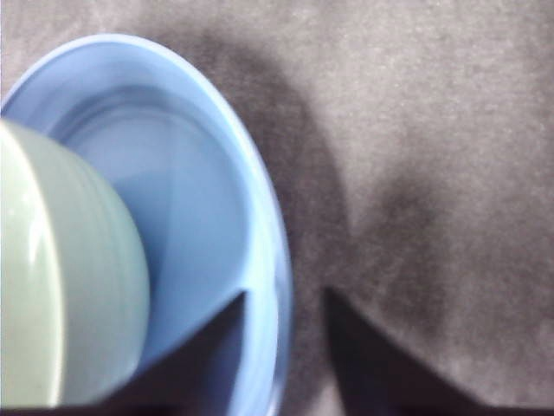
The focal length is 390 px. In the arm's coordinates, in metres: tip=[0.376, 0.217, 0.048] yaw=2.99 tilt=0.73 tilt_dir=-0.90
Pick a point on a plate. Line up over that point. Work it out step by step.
Plate: pixel (191, 199)
Spot straight below the gripper: (287, 300)
Error right in the image ≈ -0.052 m
Error up in the image ≈ 0.036 m
Image right, in the arm's axes = (cos(yaw), sin(yaw)) = (cos(2.99), sin(2.99)) = (-0.989, 0.151)
Image up, in the arm's axes = (-sin(yaw), cos(yaw)) = (-0.151, -0.989)
Move = error right * image right + error up * image up = -0.052 * (-0.989, 0.151) + 0.036 * (-0.151, -0.989) = (0.046, -0.043) m
Target = tip + move = (0.376, 0.217) + (0.046, -0.043) = (0.422, 0.174) m
Length of the move = sqrt(0.046^2 + (-0.043)^2) = 0.063 m
Lined up before the move (within 0.02 m)? 0.063 >= 0.02, so no
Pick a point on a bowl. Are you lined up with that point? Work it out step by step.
Bowl: pixel (70, 287)
Spot straight below the gripper: (287, 300)
Error right in the image ≈ -0.039 m
Error up in the image ≈ 0.005 m
Image right, in the arm's axes = (cos(yaw), sin(yaw)) = (cos(2.99), sin(2.99)) = (-0.989, 0.151)
Image up, in the arm's axes = (-sin(yaw), cos(yaw)) = (-0.151, -0.989)
Move = error right * image right + error up * image up = -0.039 * (-0.989, 0.151) + 0.005 * (-0.151, -0.989) = (0.038, -0.011) m
Target = tip + move = (0.376, 0.217) + (0.038, -0.011) = (0.414, 0.206) m
Length of the move = sqrt(0.038^2 + (-0.011)^2) = 0.040 m
Lined up (within 0.02 m)? 0.040 >= 0.02, so no
